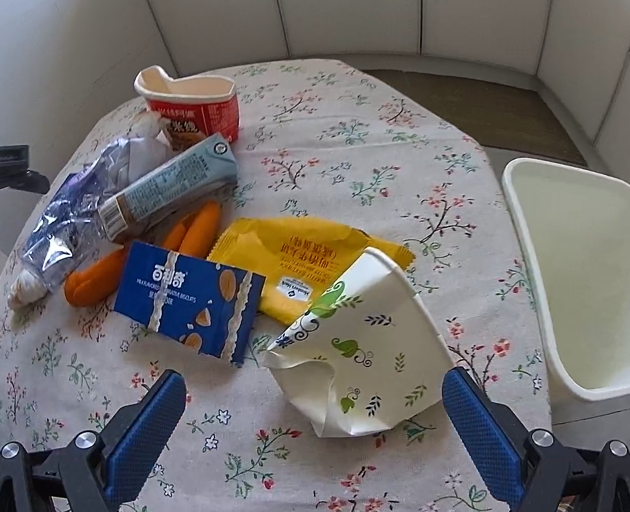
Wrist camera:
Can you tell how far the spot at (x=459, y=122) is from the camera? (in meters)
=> 0.700 meters
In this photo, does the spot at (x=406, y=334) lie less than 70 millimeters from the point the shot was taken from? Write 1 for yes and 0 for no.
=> 0
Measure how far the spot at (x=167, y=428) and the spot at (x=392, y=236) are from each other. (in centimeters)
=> 18.4 centimeters
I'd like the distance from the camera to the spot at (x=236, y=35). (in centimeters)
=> 78.7 centimeters
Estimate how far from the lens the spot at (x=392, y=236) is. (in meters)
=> 0.219 meters
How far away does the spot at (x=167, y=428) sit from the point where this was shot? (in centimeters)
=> 8.4 centimeters
